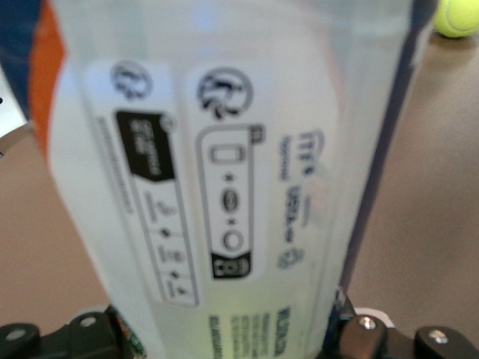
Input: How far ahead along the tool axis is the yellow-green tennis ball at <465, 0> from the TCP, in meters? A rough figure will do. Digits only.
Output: 0.25
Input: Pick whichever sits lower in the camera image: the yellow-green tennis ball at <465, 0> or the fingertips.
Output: the fingertips
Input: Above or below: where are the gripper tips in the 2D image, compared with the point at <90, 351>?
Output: above
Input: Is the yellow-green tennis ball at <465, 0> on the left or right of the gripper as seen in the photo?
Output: right
